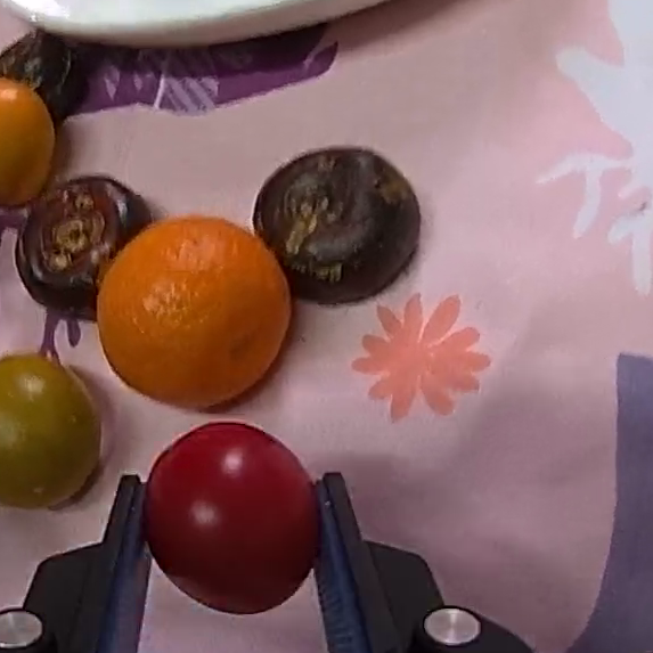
Q: Put a dot at the midpoint of the stray red tomato at (229, 503) and the dark wrinkled fruit at (336, 214): is the dark wrinkled fruit at (336, 214) to the dot's right or left?
A: right
Q: Scanning the image left to right, which of the stray red tomato at (229, 503) or the dark wrinkled fruit at (336, 214) would the arm reach last?
A: the dark wrinkled fruit
Q: Is it false that the dark wrinkled fruit at (336, 214) is closer to the camera than the stray red tomato at (229, 503)?
A: yes
Q: If you spun the picture half a turn, which of the stray red tomato at (229, 503) or the dark wrinkled fruit at (336, 214) would sit higher in the frame?
A: the stray red tomato
